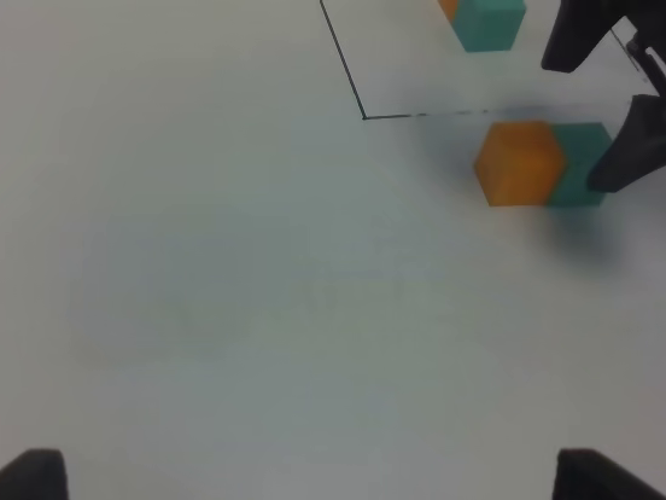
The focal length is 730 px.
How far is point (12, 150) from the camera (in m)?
0.48
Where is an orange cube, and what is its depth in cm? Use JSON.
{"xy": [523, 162], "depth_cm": 46.7}
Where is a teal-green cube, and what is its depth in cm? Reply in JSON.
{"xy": [584, 141], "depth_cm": 47.8}
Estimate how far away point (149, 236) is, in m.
0.45
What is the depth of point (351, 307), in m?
0.43
